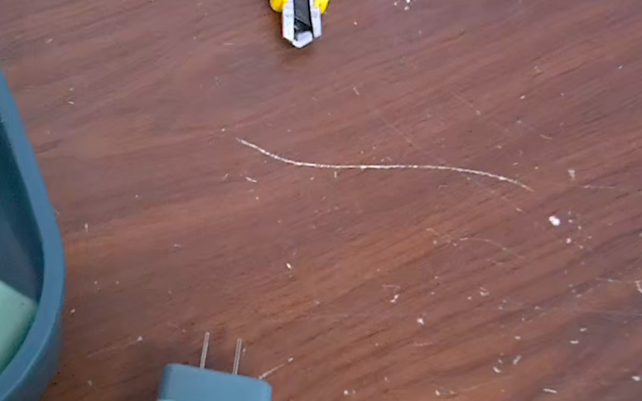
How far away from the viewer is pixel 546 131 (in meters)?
0.320

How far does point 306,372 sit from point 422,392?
4.9cm

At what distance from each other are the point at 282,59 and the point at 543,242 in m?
0.149

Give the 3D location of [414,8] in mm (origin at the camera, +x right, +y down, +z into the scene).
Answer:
(44, -89, 337)

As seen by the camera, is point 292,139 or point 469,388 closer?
point 469,388

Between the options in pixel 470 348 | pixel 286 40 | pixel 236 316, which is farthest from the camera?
pixel 286 40

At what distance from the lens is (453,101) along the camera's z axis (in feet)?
1.030

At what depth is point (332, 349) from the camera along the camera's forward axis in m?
0.235

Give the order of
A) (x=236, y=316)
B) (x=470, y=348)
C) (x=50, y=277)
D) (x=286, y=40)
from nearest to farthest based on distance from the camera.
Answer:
1. (x=50, y=277)
2. (x=236, y=316)
3. (x=470, y=348)
4. (x=286, y=40)

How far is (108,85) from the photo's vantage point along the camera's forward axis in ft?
0.873

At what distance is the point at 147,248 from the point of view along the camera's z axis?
23.3 cm

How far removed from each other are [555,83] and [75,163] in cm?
24.7

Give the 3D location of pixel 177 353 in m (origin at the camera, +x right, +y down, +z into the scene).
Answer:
(-0.058, 0.058, 0.215)

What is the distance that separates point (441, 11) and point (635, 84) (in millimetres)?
107

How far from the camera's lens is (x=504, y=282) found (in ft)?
0.895

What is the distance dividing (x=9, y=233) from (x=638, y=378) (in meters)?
0.279

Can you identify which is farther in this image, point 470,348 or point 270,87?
point 270,87

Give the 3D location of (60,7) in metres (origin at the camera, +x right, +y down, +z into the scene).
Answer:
(-0.131, -0.088, 0.280)

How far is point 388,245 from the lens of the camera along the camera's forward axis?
0.265 m

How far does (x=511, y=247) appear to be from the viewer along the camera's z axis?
0.282 metres

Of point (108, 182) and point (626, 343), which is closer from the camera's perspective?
point (108, 182)

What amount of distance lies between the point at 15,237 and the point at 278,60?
0.499 ft

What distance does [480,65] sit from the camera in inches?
12.98
